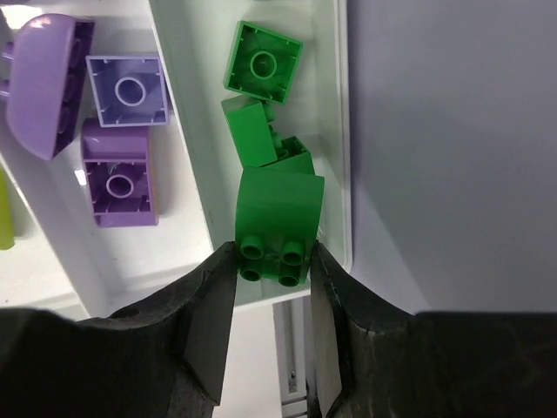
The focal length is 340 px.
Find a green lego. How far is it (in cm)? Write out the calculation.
Pixel: (264, 60)
Edge pixels: (252, 95), (272, 31)
Apparent span = sqrt((272 - 252)**2 + (95 - 31)**2) = 67 px
True span ~ 3.1 cm
Depth = focal length * true span / apparent span = 340 * 3.1 / 67 = 15.7 cm
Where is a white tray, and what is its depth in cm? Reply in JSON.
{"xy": [115, 266], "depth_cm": 22.5}
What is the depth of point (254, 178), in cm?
13.5
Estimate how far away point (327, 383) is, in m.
0.094
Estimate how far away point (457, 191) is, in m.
0.107
